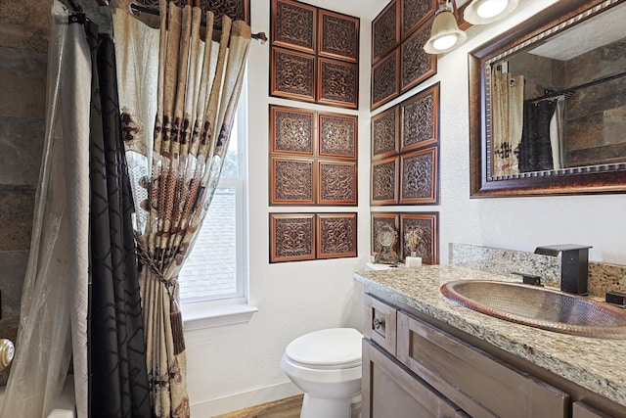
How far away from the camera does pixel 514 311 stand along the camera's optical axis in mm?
978

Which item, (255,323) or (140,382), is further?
(255,323)

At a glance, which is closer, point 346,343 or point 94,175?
point 94,175

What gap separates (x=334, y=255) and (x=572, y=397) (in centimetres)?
150

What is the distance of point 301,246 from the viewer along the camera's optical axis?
190 centimetres

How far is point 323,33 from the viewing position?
1.94m

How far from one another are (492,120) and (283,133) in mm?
1147

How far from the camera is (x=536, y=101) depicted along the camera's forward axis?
106 centimetres

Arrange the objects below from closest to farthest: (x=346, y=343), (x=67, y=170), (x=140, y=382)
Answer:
1. (x=67, y=170)
2. (x=140, y=382)
3. (x=346, y=343)

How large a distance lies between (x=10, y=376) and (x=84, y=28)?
1.36 m

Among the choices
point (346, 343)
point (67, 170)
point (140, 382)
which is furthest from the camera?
point (346, 343)

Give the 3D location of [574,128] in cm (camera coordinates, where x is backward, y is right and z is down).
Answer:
(-94, 86, -26)

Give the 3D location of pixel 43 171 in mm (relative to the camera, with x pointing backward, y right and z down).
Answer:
(-1125, -1059, -146)

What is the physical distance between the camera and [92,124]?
1.22m

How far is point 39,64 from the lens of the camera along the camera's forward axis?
4.19ft

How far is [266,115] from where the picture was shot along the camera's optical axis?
1.79 metres

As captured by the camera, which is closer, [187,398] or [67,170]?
[67,170]

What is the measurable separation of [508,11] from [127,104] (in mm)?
1629

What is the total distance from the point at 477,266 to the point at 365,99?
137 centimetres

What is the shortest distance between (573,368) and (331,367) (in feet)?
3.42

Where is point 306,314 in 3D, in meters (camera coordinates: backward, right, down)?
(-1.92, -0.04, 0.71)

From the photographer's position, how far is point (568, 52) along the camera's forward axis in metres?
0.96

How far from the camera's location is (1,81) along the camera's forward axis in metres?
1.22
